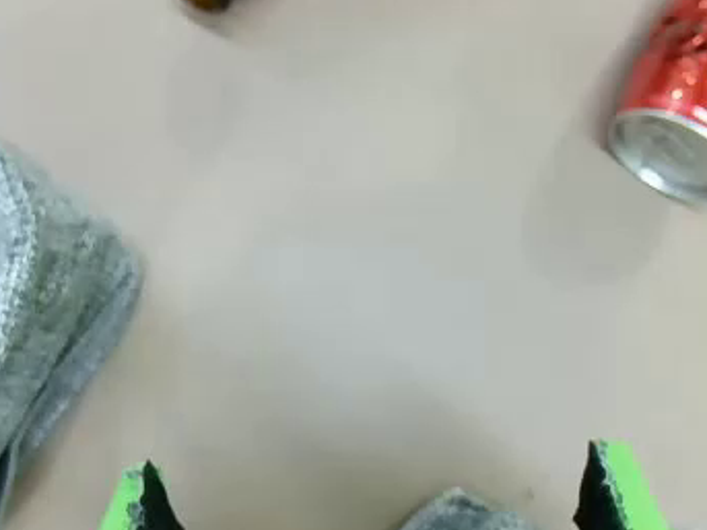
1. 60 centimetres: is point (652, 262) farther than that from the camera?
no
2. Depth of point (679, 310) from the viewer? Report lengths in cm. Round it. Write numbers in words.
twenty-seven centimetres
3. What's the range from the camera to point (221, 281)? Report lengths in cm. Round it. Write numbers in words.
twenty-five centimetres
4. how far is point (260, 116) from point (392, 324) in real life
Report lengths in cm. Round it. Write numbers in words.
nine centimetres
5. Give me the range from the camera to point (660, 15). Report lengths in cm. Round it. Write numbers in words.
twenty-nine centimetres
